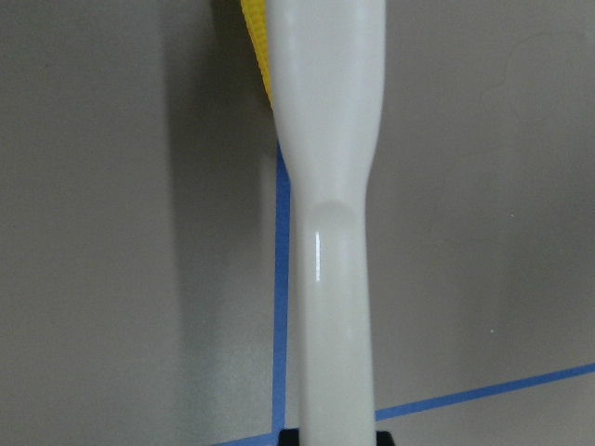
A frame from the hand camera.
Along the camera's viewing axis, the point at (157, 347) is 282 mm out.
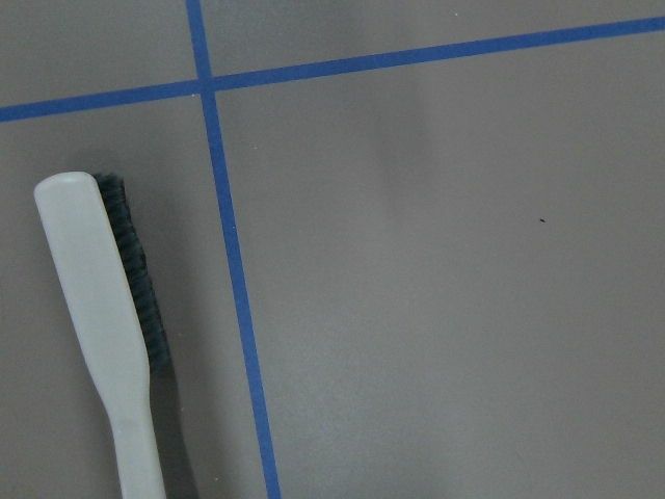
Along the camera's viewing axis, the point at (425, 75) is 352 mm out.
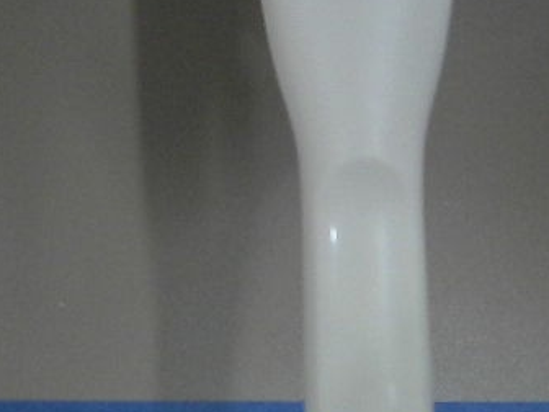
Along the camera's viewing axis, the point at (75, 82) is 228 mm out.
